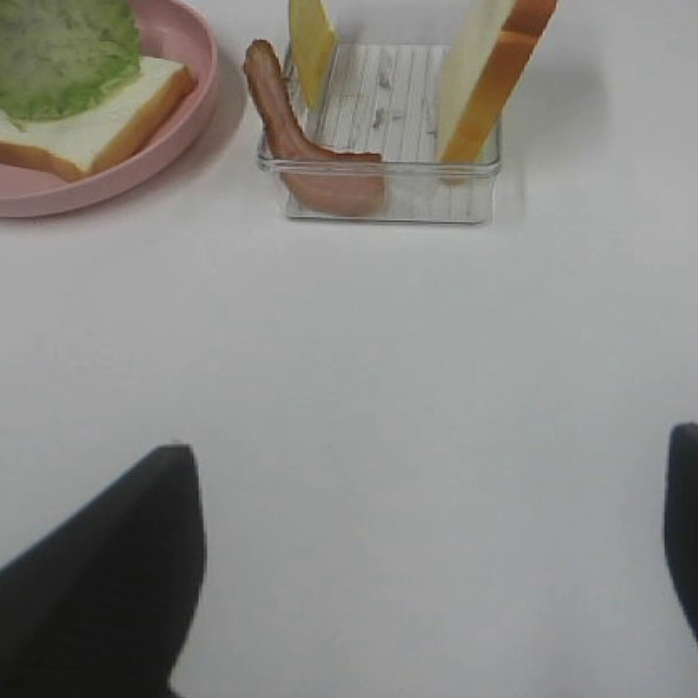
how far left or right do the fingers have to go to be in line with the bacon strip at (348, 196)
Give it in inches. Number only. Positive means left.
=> 1.3
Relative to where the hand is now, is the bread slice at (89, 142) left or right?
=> left
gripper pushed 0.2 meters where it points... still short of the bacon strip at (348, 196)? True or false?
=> true
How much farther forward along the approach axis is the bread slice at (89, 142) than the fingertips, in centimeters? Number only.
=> 39.1
